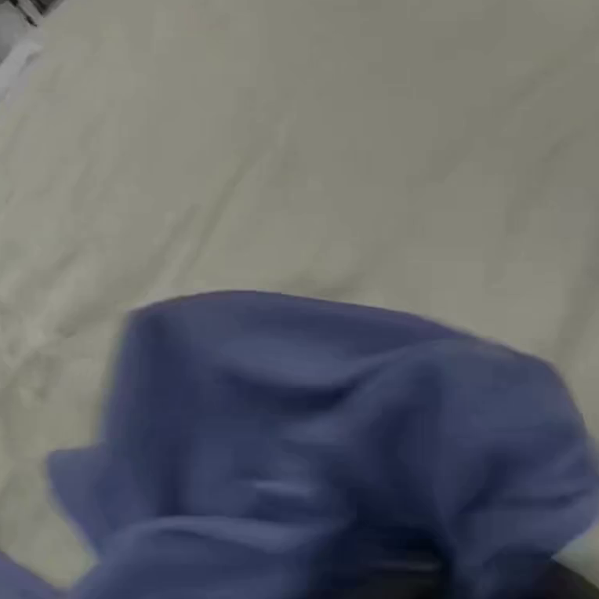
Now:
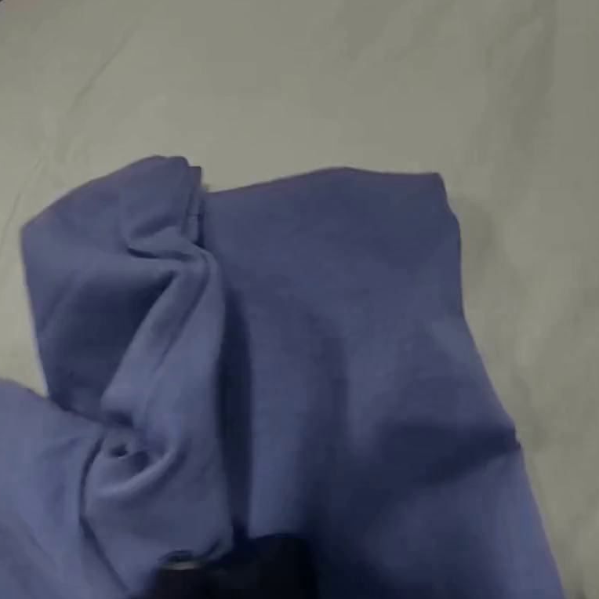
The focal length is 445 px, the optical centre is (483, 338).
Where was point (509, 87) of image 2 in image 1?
out of view
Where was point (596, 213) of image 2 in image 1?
out of view
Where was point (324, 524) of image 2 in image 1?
out of view
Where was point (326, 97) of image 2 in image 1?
out of view
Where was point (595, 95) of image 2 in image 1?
out of view
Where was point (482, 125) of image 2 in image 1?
out of view
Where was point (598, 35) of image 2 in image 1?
out of view
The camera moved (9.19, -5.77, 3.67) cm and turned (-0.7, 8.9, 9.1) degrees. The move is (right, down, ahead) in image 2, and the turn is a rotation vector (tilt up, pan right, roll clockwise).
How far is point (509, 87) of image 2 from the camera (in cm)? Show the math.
Match in image 1: out of view, so can't triangulate
Depth ~ 13.5 cm
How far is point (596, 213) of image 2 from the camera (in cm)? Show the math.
Match in image 1: out of view, so can't triangulate
Depth ~ 11.9 cm
